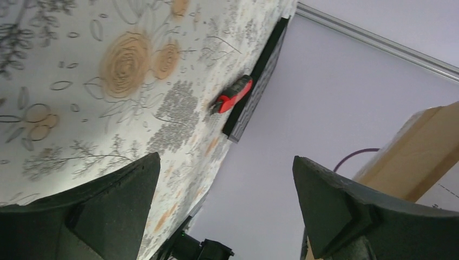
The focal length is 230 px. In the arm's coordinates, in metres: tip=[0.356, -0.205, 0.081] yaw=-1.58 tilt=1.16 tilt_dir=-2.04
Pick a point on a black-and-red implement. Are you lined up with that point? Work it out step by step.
Black-and-red implement: pixel (233, 94)
Where the gripper would land if lowered vertically: (133, 115)
Gap right in the picture ≈ 0.125 m
Gap up in the picture ≈ -0.188 m, ignoring height (the point only appears above the landing spot because of the viewpoint)
Picture right, in the arm's axes = (cos(yaw), sin(yaw)) = (cos(-1.58), sin(-1.58)) = (-0.009, -1.000)
Picture up, in the arm's axes = (-sin(yaw), cos(yaw)) = (1.000, -0.009)
Move = gap right × picture right + gap up × picture up = 0.125 × (-0.009, -1.000) + (-0.188) × (1.000, -0.009) = (-0.189, -0.123) m
Target = tip + move = (0.356, -0.205) + (-0.189, -0.123) = (0.167, -0.328) m
Length of the move = √((-0.189)² + (-0.123)²) = 0.225 m
Lined up (within 0.02 m)? 0.225 ≥ 0.02, so no
